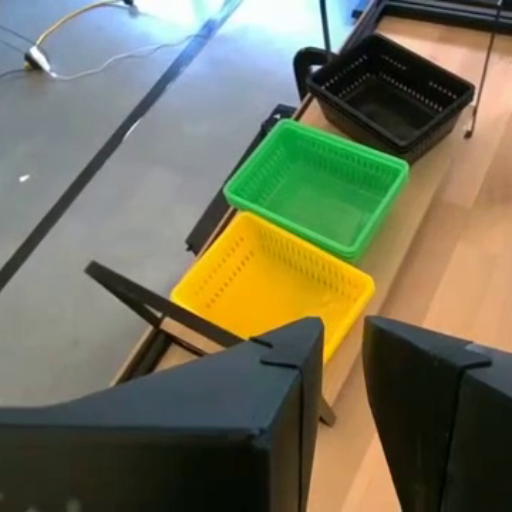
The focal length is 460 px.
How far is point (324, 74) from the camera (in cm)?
55.5
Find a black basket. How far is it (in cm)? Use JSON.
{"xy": [393, 100], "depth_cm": 58.0}
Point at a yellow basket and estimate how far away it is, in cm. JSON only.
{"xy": [263, 282], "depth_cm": 50.5}
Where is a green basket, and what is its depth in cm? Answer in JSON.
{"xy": [315, 182], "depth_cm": 53.6}
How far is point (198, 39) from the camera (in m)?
2.147
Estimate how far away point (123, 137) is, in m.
1.881
